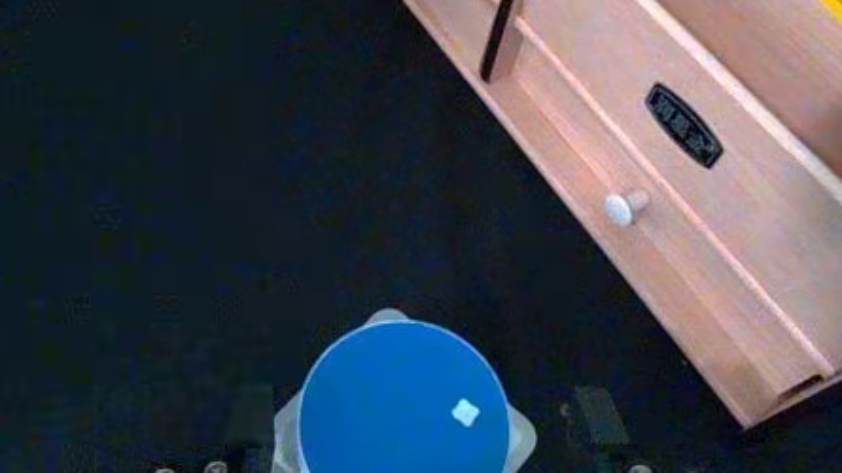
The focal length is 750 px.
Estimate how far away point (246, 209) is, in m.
0.274
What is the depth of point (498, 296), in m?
0.263
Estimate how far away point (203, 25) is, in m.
0.322
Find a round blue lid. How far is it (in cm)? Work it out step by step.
Pixel: (403, 403)
Opposite edges: (299, 428), (508, 428)
Span in the image = 508 - 299 = 209 px
Physical span ~ 5.1 cm
Distance = focal length * physical span / span in the image = 750 * 5.1 / 209 = 18.3 cm
